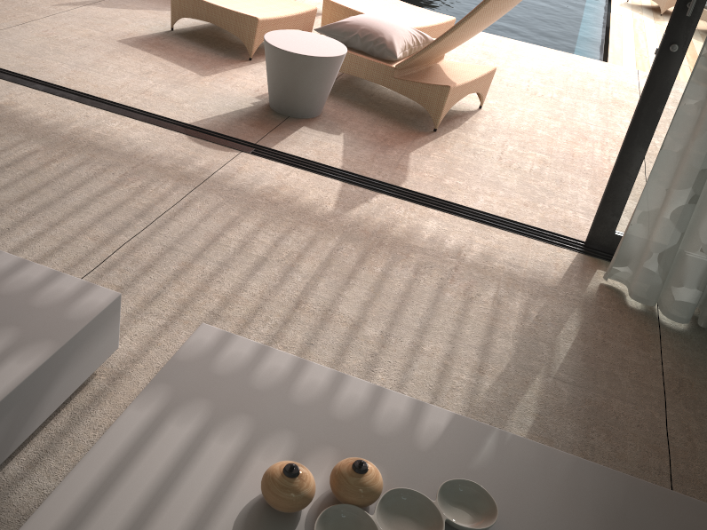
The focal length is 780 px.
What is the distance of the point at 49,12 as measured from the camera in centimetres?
527

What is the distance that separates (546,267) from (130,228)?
174 centimetres

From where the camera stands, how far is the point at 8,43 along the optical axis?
4605 millimetres

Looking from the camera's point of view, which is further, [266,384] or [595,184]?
[595,184]

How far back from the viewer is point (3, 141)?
3.47m

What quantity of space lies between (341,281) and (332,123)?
66.2 inches

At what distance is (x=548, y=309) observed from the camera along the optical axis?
3.11m

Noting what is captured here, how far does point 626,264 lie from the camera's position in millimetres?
3326

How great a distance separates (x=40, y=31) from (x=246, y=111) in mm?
1640

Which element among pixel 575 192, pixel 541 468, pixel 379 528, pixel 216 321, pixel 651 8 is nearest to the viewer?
pixel 379 528

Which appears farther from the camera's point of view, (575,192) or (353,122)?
(353,122)

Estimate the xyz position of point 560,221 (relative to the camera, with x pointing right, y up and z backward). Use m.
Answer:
(1.01, 0.21, -3.87)

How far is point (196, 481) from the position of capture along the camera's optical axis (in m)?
1.73

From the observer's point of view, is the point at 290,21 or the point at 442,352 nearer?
the point at 442,352

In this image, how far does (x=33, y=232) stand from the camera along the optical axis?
289 cm

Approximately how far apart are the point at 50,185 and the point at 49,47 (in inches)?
74.1

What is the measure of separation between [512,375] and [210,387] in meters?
1.14

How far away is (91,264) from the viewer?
2784mm

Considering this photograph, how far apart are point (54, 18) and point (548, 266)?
377cm

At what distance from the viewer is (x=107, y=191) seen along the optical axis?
3.26m

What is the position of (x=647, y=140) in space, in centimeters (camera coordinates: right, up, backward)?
(124, 52, -334)

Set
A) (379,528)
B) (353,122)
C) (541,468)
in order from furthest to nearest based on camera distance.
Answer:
(353,122), (541,468), (379,528)

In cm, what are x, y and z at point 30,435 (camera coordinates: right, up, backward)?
(-86, -45, -207)
